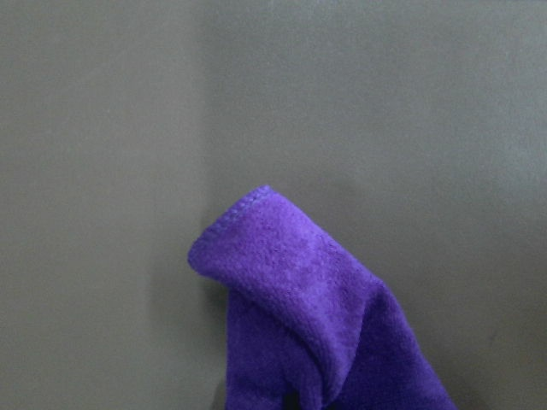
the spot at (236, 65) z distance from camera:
6.9 inches.
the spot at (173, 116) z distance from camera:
6.9 inches.
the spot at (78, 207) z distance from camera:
7.0 inches.
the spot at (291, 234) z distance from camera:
5.5 inches.
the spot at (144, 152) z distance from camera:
7.0 inches.
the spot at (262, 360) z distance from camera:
5.2 inches.
